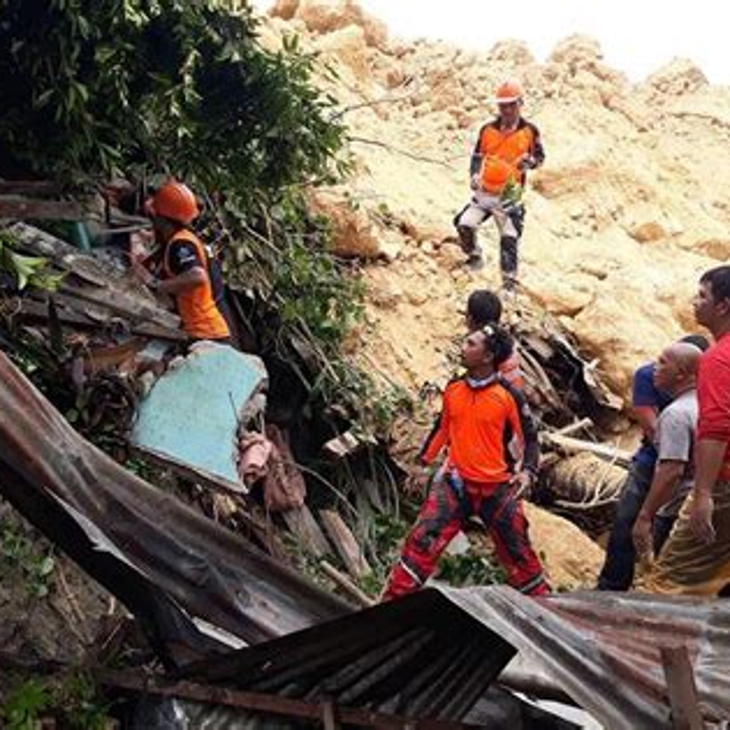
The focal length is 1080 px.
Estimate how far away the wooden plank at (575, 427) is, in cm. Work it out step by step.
Endpoints: (555, 433), (592, 420)
True size ~ 30.5 cm
Size in pixels = sqrt((592 - 555)**2 + (433 - 420)**2) = 39 px
Depth = focal length * true size / size in pixels = 1080 * 30.5 / 39 = 844.6 cm
